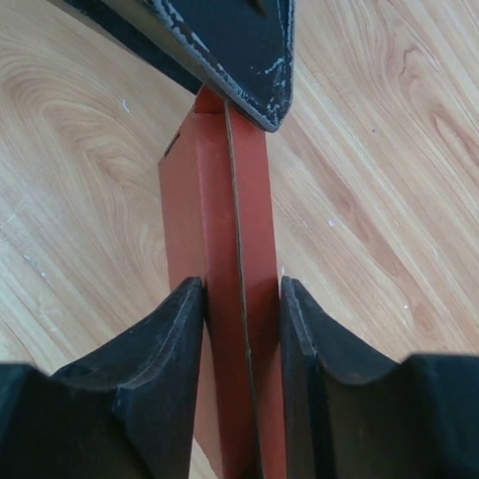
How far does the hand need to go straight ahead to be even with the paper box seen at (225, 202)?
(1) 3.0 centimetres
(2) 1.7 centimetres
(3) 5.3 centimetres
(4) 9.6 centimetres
2

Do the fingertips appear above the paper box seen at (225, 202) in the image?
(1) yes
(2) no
2

